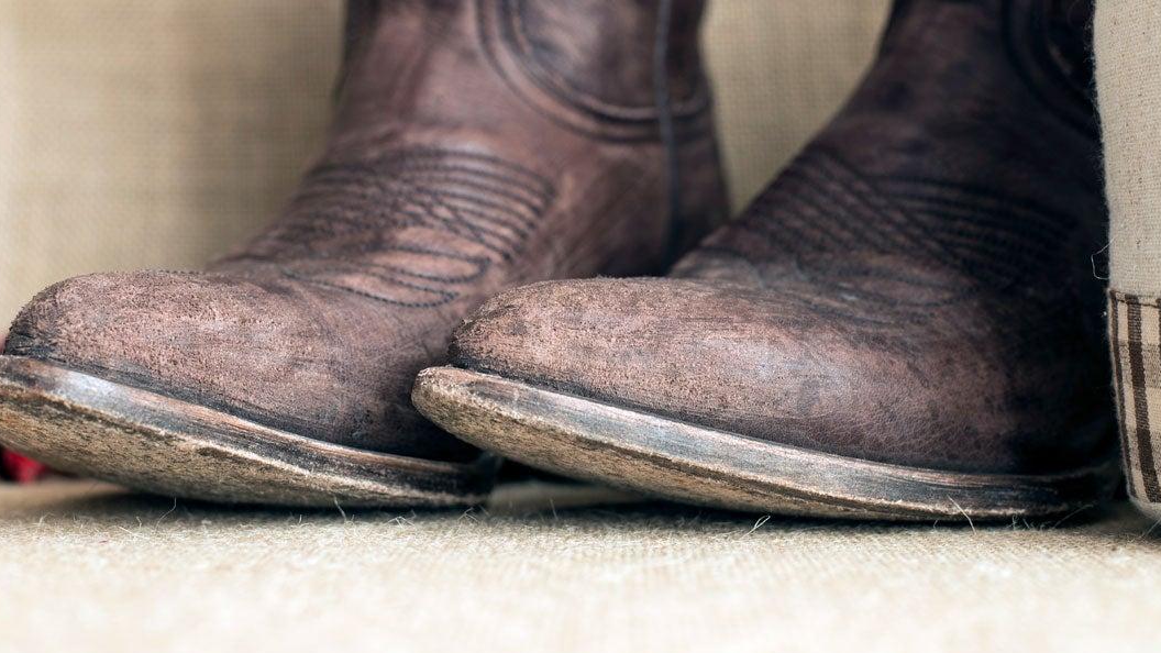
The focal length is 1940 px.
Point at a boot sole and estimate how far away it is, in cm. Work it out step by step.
Position in the image: (730, 461)
Endpoints: (419, 408), (1113, 490)
Size in pixels = √((1113 − 419)² + (490 − 408)²) = 699 px
Actual size ≈ 15.5 cm
Distance = focal length × actual size / size in pixels = 1940 × 15.5 / 699 = 43.0 cm
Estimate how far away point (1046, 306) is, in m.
0.483
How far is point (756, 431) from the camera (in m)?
0.434
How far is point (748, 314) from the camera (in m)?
0.449
